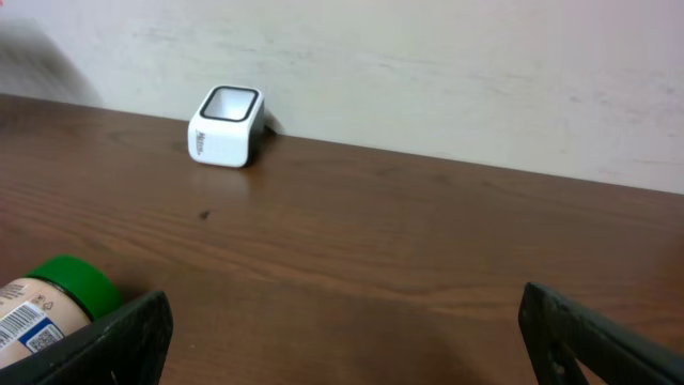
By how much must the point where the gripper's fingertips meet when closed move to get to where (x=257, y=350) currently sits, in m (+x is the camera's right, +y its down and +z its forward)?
(-0.062, 0.085, 0.166)

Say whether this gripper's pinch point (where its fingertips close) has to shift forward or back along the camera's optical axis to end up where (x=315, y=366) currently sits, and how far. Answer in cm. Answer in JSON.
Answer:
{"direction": "forward", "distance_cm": 16.0}

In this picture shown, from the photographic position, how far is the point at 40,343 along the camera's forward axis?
19.7 centimetres

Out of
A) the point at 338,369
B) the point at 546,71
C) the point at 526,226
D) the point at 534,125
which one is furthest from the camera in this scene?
the point at 534,125

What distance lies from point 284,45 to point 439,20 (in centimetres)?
23.9

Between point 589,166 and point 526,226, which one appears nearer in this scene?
point 526,226

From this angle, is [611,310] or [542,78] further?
[542,78]

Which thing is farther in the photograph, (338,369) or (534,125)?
(534,125)

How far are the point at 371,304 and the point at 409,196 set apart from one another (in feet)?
0.678

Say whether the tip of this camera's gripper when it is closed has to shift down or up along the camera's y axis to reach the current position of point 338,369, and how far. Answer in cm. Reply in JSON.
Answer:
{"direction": "down", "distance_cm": 9.6}

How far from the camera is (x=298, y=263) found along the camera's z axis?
0.346m

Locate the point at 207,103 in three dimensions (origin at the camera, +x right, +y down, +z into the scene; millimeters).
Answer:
(-194, -130, 513)

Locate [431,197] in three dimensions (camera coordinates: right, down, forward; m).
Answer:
(0.128, 0.009, 0.482)

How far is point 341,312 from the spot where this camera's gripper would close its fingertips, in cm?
21.5

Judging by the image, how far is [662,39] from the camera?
47.2 cm

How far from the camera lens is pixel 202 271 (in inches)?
12.81

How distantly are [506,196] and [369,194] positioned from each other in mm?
206

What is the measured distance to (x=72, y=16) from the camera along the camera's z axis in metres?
0.583

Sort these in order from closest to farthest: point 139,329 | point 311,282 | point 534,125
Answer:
point 139,329 < point 311,282 < point 534,125

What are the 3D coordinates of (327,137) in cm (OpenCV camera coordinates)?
(-2.0, -9.5, 61.8)

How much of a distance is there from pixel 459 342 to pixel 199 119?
16.62 inches

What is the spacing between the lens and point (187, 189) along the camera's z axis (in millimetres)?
444

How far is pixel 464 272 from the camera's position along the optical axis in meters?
0.358

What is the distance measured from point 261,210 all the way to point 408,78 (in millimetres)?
313

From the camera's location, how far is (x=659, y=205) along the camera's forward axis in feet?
1.723

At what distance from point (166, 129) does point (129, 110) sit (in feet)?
0.402

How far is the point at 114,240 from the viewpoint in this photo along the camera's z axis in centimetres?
35.1
